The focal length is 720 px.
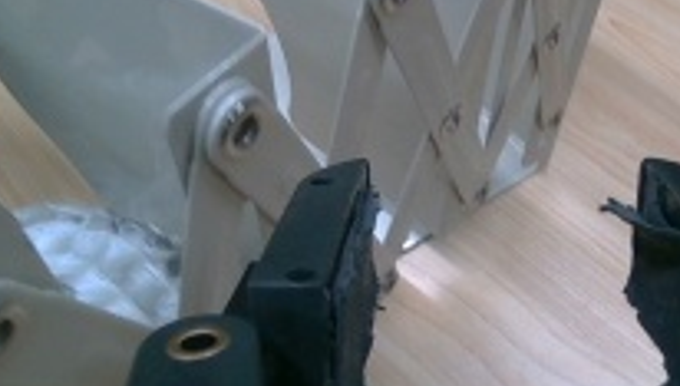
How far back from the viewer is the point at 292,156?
13.8 centimetres

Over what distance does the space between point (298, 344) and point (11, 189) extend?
10.11 inches

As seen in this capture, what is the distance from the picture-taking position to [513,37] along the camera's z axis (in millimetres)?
202

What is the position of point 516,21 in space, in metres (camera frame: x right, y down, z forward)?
(0.050, -0.049, 0.197)

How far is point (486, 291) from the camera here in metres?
0.262

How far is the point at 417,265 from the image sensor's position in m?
0.269

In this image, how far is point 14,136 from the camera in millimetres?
316

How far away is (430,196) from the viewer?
23.4cm

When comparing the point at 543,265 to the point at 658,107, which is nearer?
the point at 543,265

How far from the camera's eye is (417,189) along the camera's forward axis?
0.225m

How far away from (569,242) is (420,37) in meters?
0.141

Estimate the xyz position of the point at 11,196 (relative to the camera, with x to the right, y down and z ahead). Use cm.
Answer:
(-12.4, 0.1, 29.7)

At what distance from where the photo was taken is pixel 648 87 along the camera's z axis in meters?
0.324

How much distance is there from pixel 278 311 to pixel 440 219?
0.620 ft

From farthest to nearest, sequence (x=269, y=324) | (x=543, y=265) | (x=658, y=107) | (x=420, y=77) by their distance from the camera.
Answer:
1. (x=658, y=107)
2. (x=543, y=265)
3. (x=420, y=77)
4. (x=269, y=324)

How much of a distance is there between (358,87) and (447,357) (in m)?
0.118

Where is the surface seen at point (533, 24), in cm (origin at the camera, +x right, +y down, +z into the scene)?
(5.6, -4.9, 20.0)

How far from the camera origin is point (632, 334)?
248 millimetres

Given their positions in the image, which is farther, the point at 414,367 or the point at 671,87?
the point at 671,87

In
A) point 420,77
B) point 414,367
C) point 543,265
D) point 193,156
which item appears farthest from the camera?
point 543,265

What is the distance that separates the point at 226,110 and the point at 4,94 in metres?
0.251

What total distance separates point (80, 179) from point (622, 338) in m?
0.217

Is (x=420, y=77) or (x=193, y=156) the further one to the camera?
(x=420, y=77)
